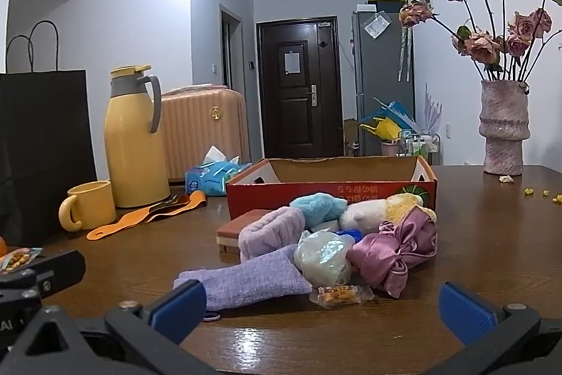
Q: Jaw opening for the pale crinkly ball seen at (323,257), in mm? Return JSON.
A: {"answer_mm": 54}
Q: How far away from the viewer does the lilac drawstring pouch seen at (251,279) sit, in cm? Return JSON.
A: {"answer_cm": 32.9}
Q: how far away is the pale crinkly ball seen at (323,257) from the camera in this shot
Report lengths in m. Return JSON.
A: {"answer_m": 0.343}
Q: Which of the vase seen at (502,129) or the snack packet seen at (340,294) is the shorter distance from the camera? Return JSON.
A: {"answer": "snack packet"}
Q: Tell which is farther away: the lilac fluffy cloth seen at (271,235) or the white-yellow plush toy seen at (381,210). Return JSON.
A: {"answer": "white-yellow plush toy"}
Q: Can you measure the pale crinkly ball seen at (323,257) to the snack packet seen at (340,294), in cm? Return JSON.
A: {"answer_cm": 3.9}
